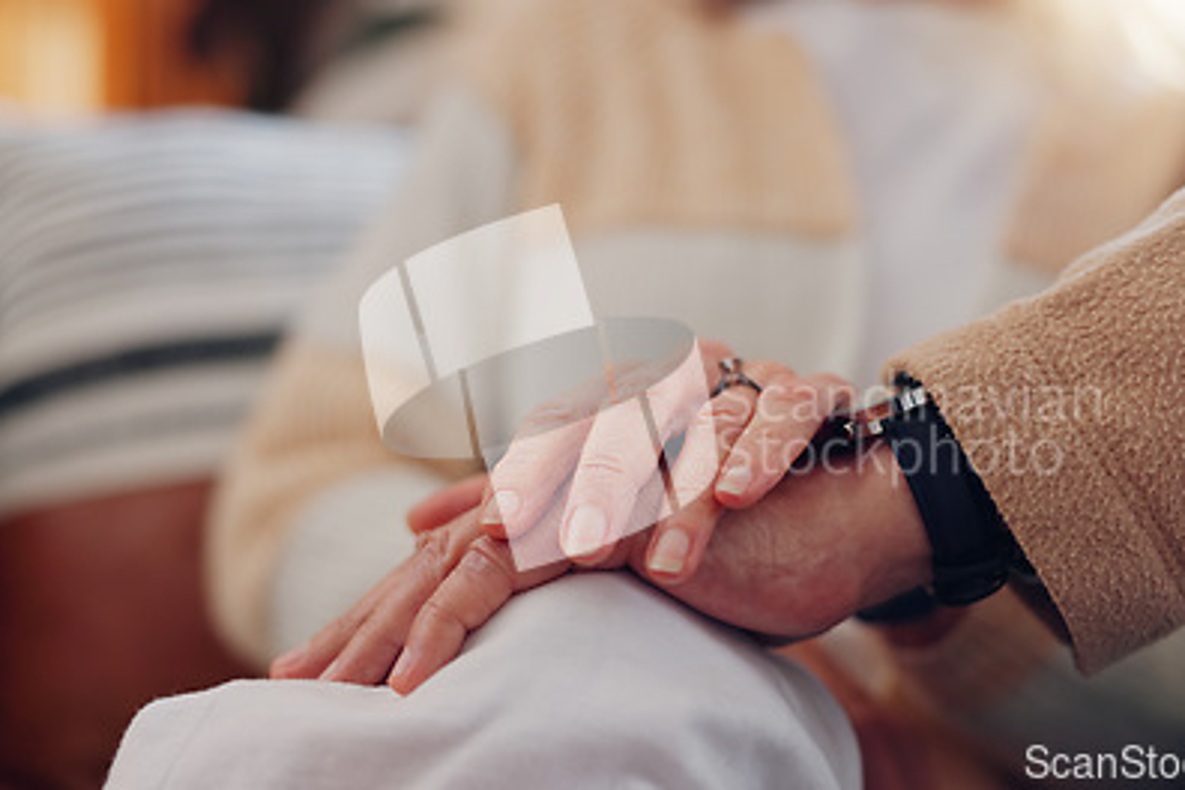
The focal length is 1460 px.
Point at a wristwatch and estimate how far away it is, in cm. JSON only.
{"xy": [935, 498], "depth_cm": 37.6}
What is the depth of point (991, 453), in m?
0.363
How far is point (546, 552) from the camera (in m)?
0.363
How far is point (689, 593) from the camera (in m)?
0.367
